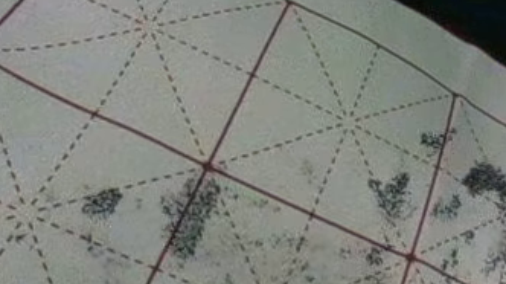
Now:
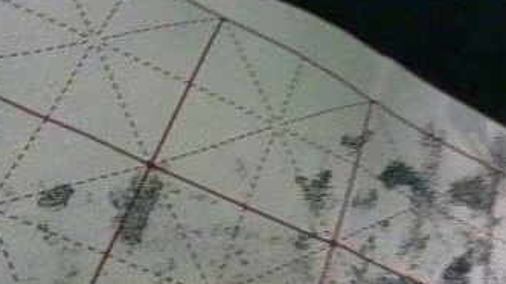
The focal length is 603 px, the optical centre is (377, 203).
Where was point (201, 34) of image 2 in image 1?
[266, 19]
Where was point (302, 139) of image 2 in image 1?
[376, 138]
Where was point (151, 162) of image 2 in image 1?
[208, 164]
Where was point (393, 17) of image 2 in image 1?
[479, 0]
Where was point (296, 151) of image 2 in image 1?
[369, 152]
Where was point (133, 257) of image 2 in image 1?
[185, 271]
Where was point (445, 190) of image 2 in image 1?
out of view
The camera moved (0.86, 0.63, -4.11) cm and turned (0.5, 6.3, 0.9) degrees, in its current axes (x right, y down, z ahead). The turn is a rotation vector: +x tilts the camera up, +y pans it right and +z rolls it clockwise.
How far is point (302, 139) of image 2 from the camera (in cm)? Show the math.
In image 1: (376, 138)
Lens distortion: small
Without the rotation = (376, 138) rotated by (-0.5, -6.3, -0.9) degrees = (308, 143)
Parallax in x = 308 - 302 = 6 px, too small to triangulate
Estimated depth ~ 33.3 cm
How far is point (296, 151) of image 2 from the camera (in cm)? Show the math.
In image 1: (369, 152)
Lens distortion: small
Without the rotation = (369, 152) rotated by (-0.5, -6.3, -0.9) degrees = (302, 158)
Parallax in y = 158 - 151 = 7 px, too small to triangulate
Estimated depth ~ 32.9 cm
